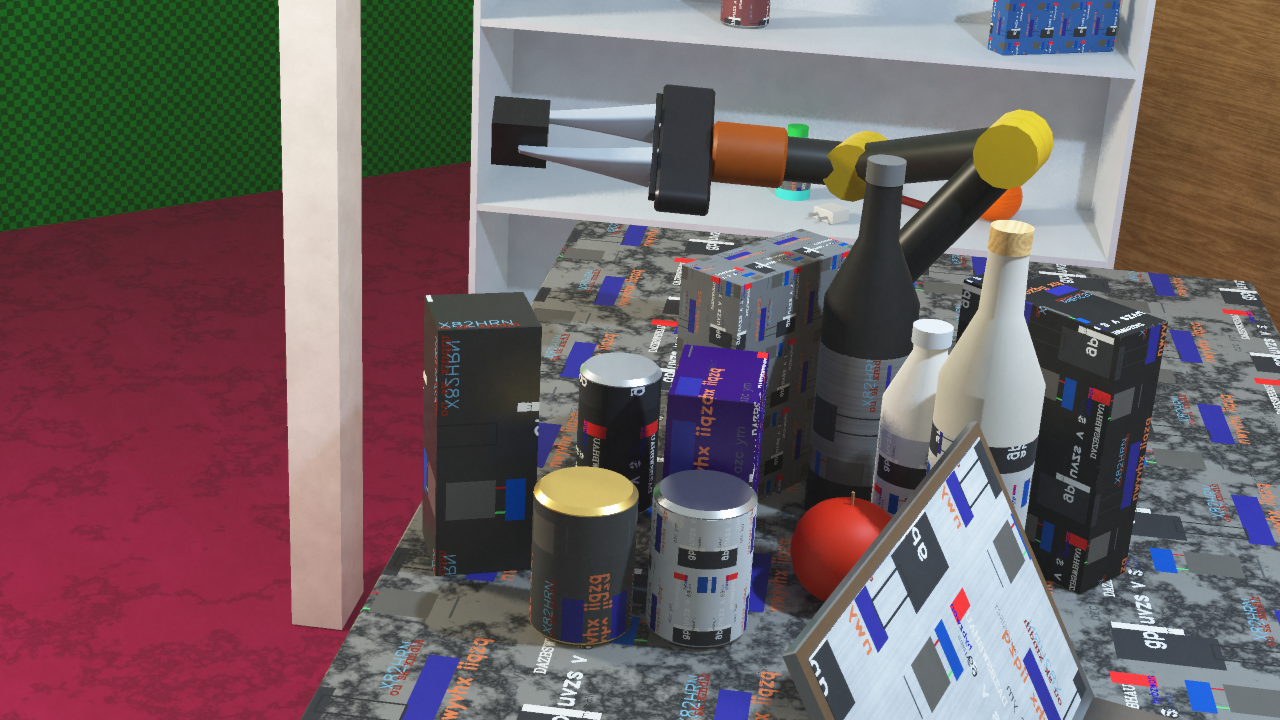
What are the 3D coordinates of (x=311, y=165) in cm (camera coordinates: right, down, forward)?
(-47.7, -28.3, 266.8)

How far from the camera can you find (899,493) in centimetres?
139.0

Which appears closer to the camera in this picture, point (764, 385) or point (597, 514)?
point (597, 514)

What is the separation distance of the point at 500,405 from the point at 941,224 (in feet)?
1.399

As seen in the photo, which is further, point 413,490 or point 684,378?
point 413,490

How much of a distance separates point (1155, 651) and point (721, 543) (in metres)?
0.337

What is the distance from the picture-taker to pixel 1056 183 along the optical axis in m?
2.647

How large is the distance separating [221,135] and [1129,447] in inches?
154.88

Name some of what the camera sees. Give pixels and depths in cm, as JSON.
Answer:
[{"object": "box", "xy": [480, 431], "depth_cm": 134.8}, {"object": "bottle", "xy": [861, 342], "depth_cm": 143.1}]

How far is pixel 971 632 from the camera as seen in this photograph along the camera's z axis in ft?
3.678

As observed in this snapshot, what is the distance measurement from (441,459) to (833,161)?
524mm

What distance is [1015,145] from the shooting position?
1475mm

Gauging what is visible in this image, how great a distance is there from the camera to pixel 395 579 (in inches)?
54.24

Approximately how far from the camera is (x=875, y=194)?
1.411 metres

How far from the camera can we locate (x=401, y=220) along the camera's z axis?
4.933 meters

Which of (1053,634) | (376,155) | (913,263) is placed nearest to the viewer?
(1053,634)

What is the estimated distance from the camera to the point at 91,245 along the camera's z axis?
461.5 cm

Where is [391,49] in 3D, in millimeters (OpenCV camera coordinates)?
(-703, -879, 5196)
